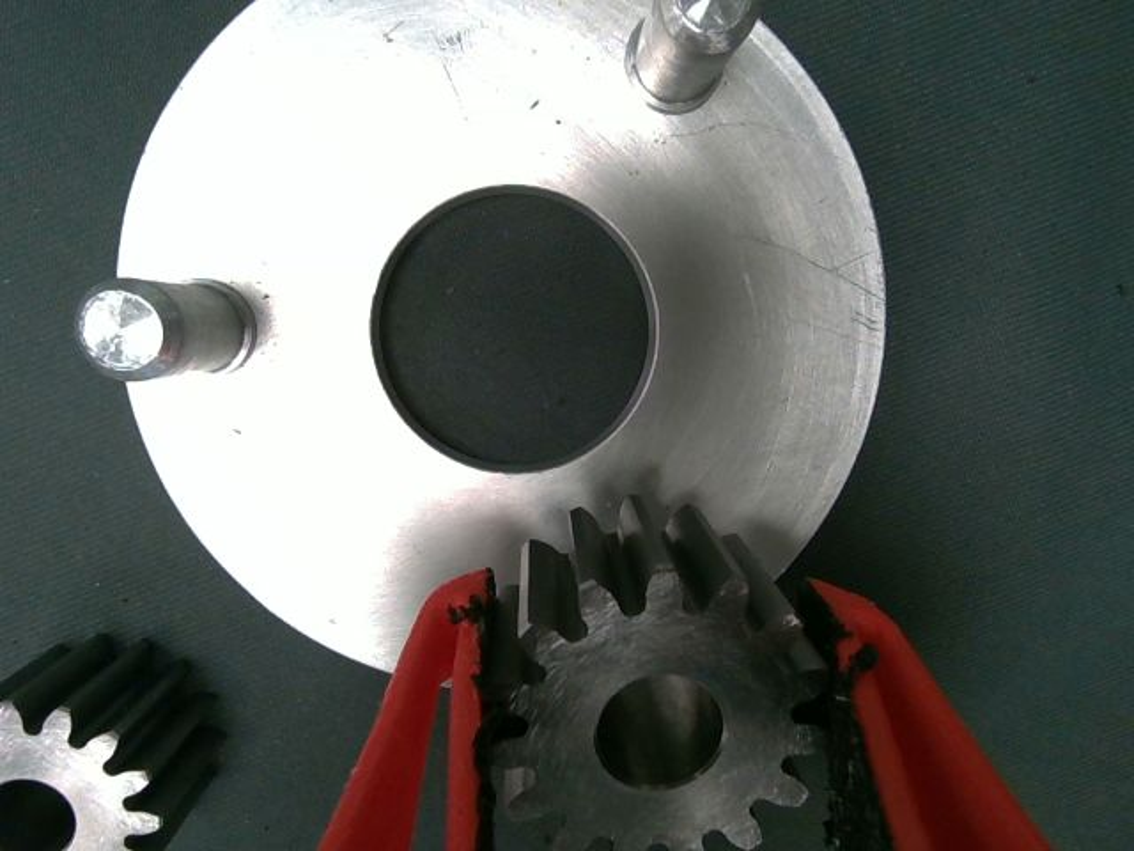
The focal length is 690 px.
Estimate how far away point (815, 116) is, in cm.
11.7
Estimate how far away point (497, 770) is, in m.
0.083
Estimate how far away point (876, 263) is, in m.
0.123
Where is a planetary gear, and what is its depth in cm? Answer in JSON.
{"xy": [656, 711], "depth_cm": 8.5}
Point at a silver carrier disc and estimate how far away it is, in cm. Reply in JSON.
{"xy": [357, 160], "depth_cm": 11.3}
